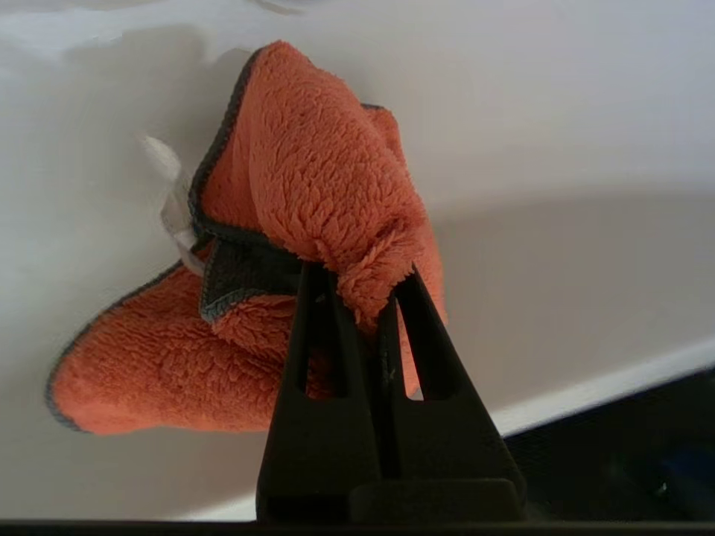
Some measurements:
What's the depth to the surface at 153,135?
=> ~22.6 cm
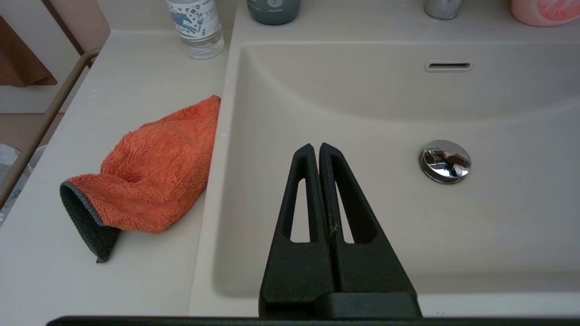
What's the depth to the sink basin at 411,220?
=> ~36.5 cm
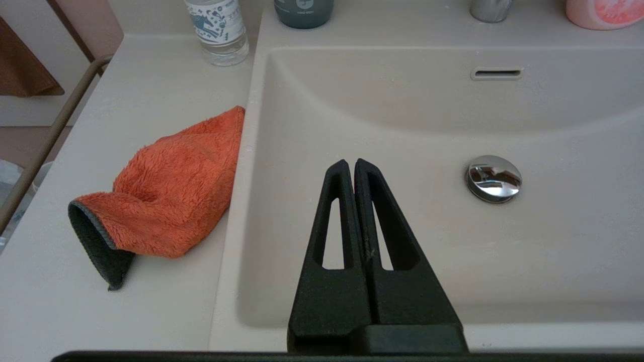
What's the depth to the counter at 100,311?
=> ~31.8 cm
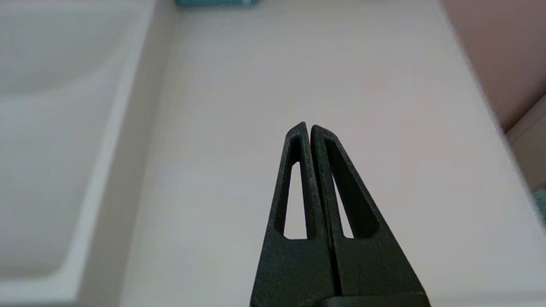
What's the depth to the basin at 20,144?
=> ~43.6 cm
